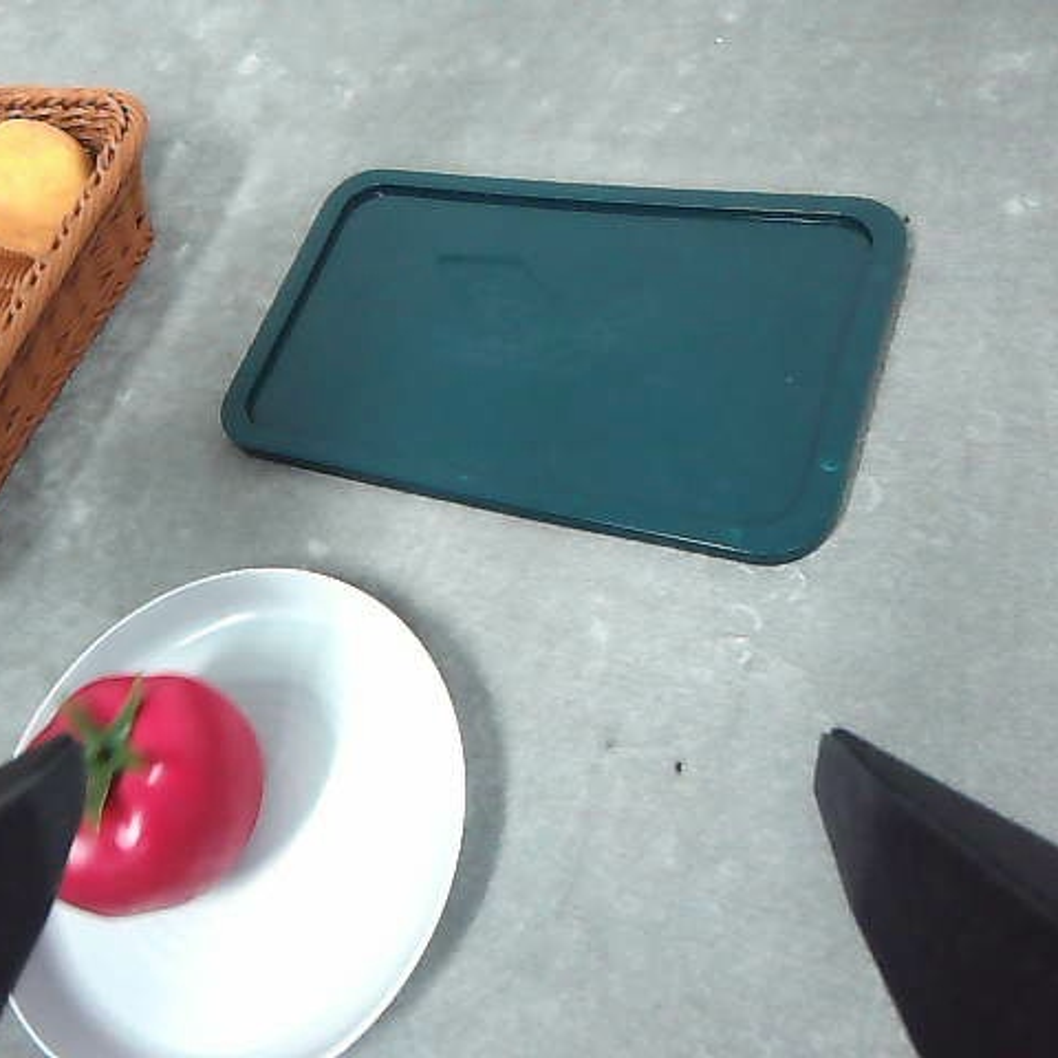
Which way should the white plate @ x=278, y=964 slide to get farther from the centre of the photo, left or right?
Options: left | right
left
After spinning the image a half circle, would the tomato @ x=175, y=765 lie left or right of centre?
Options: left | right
right
